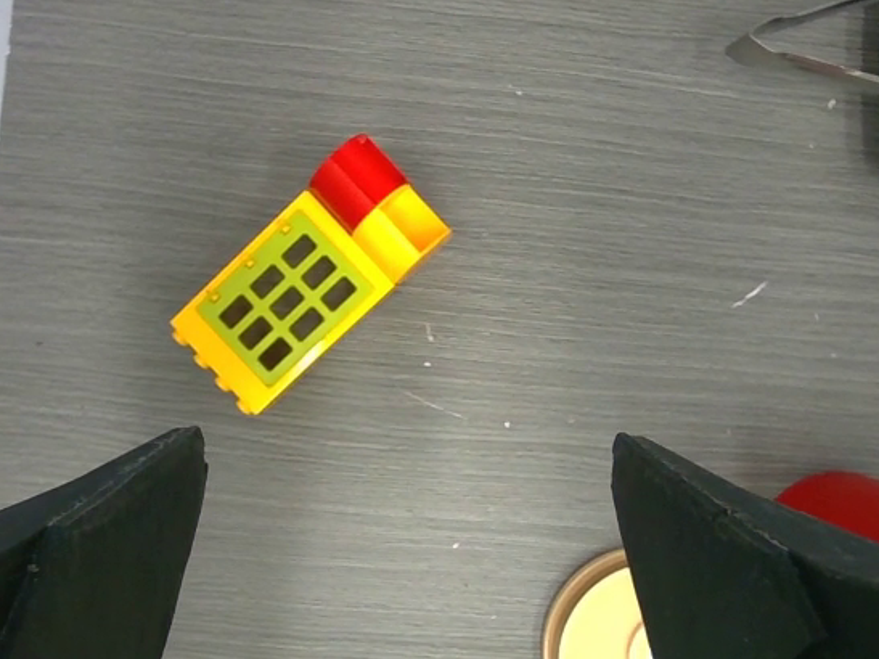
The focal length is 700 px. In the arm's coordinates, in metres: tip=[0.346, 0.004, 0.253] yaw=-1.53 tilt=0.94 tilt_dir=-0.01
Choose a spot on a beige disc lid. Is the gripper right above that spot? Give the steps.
Beige disc lid: at (595, 645)
Spot straight below the gripper: (380, 420)
Gap right in the picture ≈ 0.120 m
Gap up in the picture ≈ -0.125 m
Picture right, in the arm's axes = (cos(yaw), sin(yaw)) = (cos(-1.53), sin(-1.53)) = (0.041, -0.999)
Picture up, in the arm's axes = (-sin(yaw), cos(yaw)) = (0.999, 0.041)
Move = gap right × picture right + gap up × picture up = 0.120 × (0.041, -0.999) + (-0.125) × (0.999, 0.041) = (-0.120, -0.125) m
New position = tip + move = (0.346, 0.004) + (-0.120, -0.125) = (0.226, -0.121) m
Length of the move = √((-0.120)² + (-0.125)²) = 0.173 m
Lined up (within 0.02 m)? 0.173 ≥ 0.02, so no
